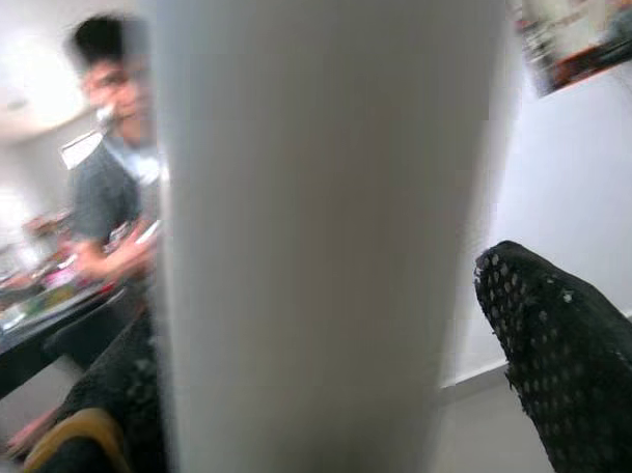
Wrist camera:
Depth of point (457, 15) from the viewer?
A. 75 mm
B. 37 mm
B
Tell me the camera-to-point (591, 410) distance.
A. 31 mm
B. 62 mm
B
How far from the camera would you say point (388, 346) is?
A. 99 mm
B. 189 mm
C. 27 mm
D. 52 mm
D
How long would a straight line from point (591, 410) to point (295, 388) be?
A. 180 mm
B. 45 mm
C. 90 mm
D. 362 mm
B
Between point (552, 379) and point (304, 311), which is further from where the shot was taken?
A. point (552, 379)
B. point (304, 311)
A
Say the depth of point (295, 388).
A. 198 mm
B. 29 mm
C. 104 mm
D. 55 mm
D
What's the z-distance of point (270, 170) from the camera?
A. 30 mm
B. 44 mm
B
